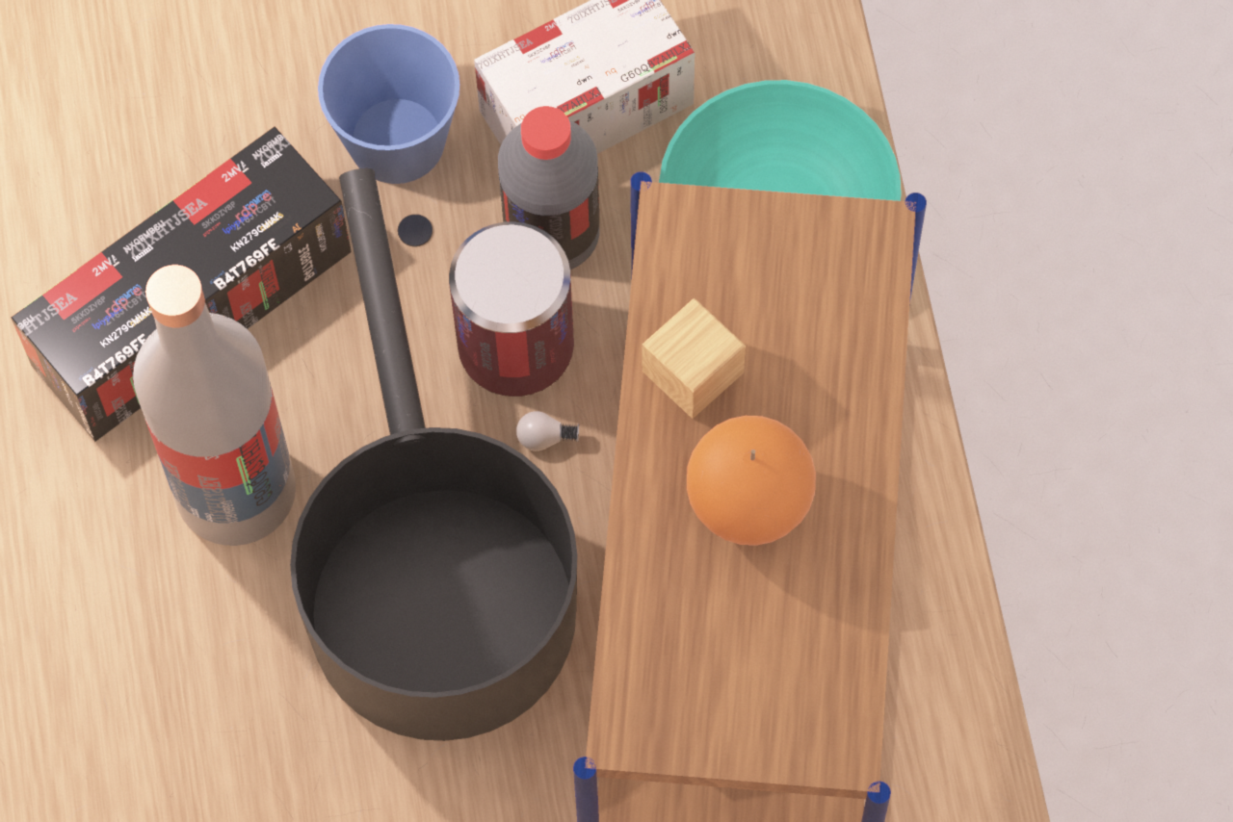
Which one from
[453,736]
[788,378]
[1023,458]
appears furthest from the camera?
[1023,458]

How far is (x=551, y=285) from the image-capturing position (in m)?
2.092

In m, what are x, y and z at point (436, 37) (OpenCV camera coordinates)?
(-0.119, -0.247, 2.282)

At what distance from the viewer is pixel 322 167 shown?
2.246 metres

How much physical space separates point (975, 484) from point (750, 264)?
91.4cm

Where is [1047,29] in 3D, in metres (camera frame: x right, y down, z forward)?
(0.376, -0.334, 3.014)

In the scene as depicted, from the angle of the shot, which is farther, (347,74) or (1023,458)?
(1023,458)

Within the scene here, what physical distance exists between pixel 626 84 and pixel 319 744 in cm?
45.9

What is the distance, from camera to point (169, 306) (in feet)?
6.165

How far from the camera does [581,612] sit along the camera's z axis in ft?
6.981

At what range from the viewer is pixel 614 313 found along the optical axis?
2205 mm

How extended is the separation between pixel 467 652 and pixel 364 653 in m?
0.063

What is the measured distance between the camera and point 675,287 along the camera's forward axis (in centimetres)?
197.3

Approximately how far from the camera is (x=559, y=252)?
210.0 centimetres

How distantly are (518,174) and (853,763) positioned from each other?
1.513ft

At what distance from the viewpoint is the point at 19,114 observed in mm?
2263

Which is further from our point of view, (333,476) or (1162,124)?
(1162,124)
